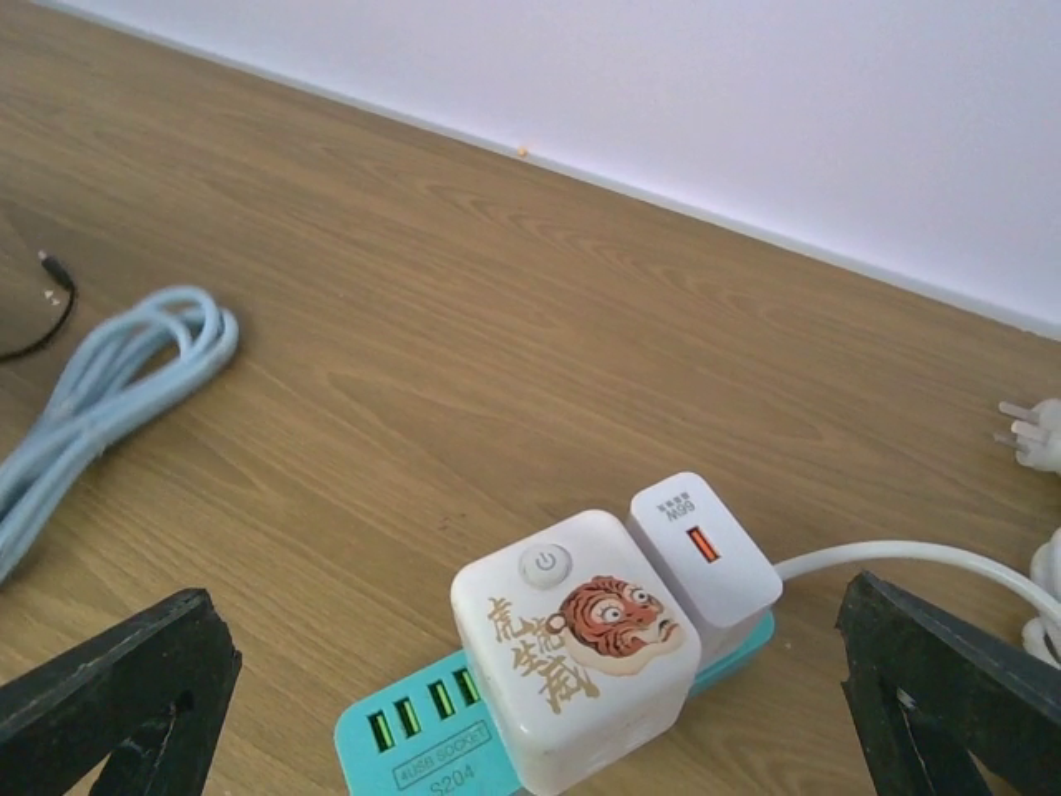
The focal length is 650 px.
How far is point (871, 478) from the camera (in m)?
0.31
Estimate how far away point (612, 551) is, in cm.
19.1
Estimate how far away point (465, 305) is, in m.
0.38
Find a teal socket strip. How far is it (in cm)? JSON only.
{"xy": [421, 737], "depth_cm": 21.2}
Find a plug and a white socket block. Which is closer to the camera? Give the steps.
Plug: pixel (1033, 435), depth ≈ 30.3 cm
White socket block: pixel (581, 639), depth ≈ 17.3 cm
Comparison: 17.3 < 30.3
Closer to the camera: white socket block
